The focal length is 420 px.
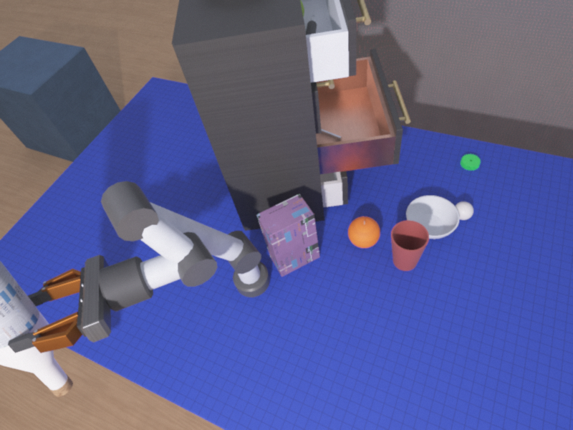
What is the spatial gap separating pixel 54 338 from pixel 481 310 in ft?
2.360

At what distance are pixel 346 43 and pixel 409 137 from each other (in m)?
0.502

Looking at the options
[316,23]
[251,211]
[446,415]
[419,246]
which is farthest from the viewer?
[251,211]

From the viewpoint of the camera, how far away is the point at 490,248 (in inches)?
34.12

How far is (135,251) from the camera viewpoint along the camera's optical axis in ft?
3.226

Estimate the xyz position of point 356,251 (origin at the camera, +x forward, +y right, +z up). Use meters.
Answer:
(0.905, 0.152, -0.079)

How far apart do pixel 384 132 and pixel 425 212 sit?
0.688 ft

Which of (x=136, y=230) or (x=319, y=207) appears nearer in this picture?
(x=136, y=230)

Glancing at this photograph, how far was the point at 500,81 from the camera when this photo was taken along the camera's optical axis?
126.4cm

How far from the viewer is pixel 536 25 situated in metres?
1.102

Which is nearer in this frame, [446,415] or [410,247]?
[446,415]

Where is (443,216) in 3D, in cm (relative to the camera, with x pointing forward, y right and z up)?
(91.6, 34.4, -0.2)

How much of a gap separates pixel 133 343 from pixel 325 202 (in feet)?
1.658

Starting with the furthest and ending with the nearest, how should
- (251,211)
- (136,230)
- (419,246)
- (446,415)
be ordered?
(251,211)
(419,246)
(446,415)
(136,230)

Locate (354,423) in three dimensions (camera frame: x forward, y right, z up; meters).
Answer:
(0.711, 0.117, -0.356)

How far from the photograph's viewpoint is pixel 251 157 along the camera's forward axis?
781 millimetres

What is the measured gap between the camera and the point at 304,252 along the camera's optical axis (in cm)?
86.3

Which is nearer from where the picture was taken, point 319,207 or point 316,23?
point 316,23

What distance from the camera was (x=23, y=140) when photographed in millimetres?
2209

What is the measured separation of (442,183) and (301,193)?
35.3 cm

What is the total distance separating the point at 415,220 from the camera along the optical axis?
921 millimetres

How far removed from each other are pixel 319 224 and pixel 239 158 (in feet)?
0.899

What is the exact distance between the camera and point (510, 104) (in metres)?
1.311
